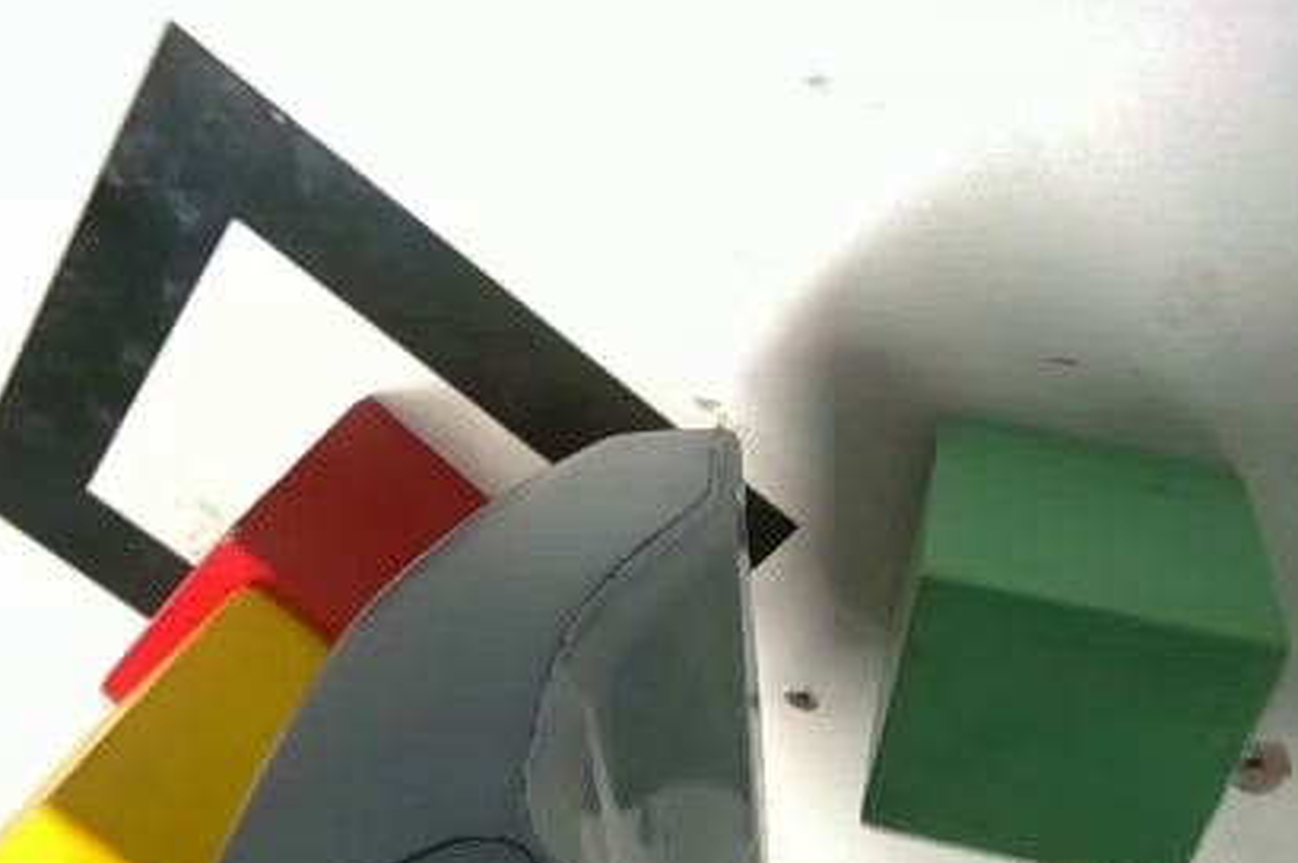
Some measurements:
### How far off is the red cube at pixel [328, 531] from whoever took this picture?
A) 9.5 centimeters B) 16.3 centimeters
B)

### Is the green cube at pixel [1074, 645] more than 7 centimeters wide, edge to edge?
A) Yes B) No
B)

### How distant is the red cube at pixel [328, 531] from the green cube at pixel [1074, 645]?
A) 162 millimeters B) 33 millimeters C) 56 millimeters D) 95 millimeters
D)

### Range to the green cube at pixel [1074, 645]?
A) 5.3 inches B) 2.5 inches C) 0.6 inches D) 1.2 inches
A)

